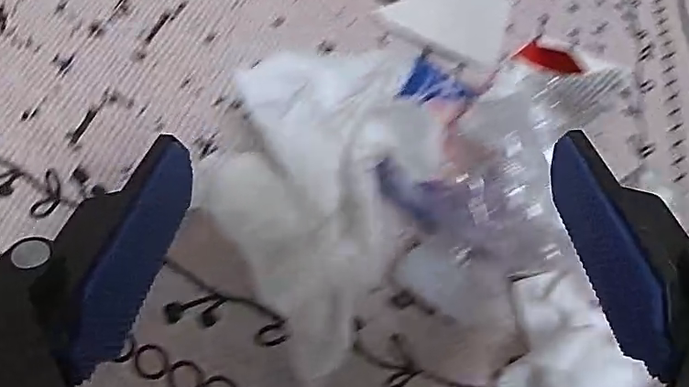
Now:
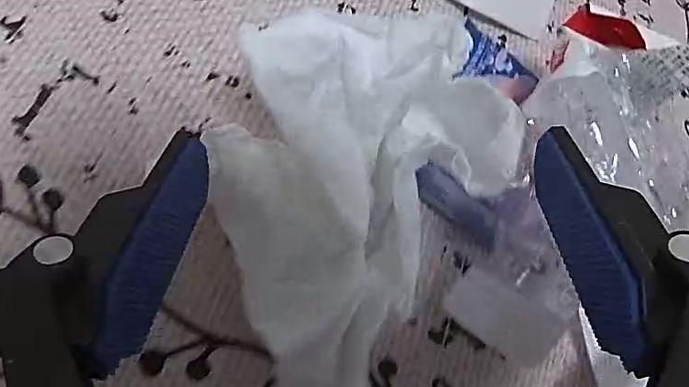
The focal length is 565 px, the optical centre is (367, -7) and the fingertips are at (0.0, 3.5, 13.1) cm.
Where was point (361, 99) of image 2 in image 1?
[332, 117]
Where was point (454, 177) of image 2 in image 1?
[403, 177]
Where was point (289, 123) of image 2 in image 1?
[274, 135]
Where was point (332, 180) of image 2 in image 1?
[307, 178]
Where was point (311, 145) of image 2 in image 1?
[290, 151]
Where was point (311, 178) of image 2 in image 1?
[291, 176]
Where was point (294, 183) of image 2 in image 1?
[281, 180]
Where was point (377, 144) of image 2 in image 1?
[343, 148]
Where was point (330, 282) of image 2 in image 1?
[308, 259]
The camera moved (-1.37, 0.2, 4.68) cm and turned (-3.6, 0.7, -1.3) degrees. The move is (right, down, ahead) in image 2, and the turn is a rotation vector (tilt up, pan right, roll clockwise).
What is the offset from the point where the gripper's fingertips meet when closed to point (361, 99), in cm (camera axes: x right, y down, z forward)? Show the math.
Same point in image 1: (332, 117)
Lens distortion: small
With the camera's turn undone = (332, 117) rotated by (3.6, -0.7, 1.3) degrees = (323, 79)
Parallax in x = 323 − 361 = -38 px
Pixels from centre = 323 − 367 = -44 px
Depth = (focal length × move right − pixels from centre × move ahead) / parallax = (565 × (-1.37) − (-44) × 4.68) / (-38) = (-774.05 − (-205.92)) / (-38) = -568.13 / (-38) = 15.0 cm
Right of the camera = (x − centre x) × depth / focal length = (361 − 367) × 15.0 / 565 = -0.2 cm
Down from the camera = (y − centre y) × depth / focal length = (99 − (-7)) × 15.0 / 565 = 2.8 cm
Offset = (right, down, depth) − fingertips = (-0.2, 2.8, 15.0) − (0.0, 3.5, 13.1) = (-0.2, -0.7, 1.9) cm
Between the fingers? no
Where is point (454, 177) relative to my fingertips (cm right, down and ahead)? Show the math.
Same point in image 1: (403, 177)
Lens distortion: small
With the camera's turn undone = (403, 177) rotated by (3.6, -0.7, 1.3) degrees = (392, 139)
Parallax in x = 392 − 454 = -62 px
Pixels from centre = 392 − 367 = 25 px
Depth = (focal length × move right − pixels from centre × move ahead) / parallax = (565 × (-1.37) − 25 × 4.68) / (-62) = (-774.05 − 117) / (-62) = -891.05 / (-62) = 14.4 cm
Right of the camera ≈ 2.3 cm
Down from the camera ≈ 4.9 cm
Offset = (right, down, depth) − fingertips = (2.3, 4.9, 14.4) − (0.0, 3.5, 13.1) = (2.3, 1.4, 1.3) cm
Between the fingers? maybe
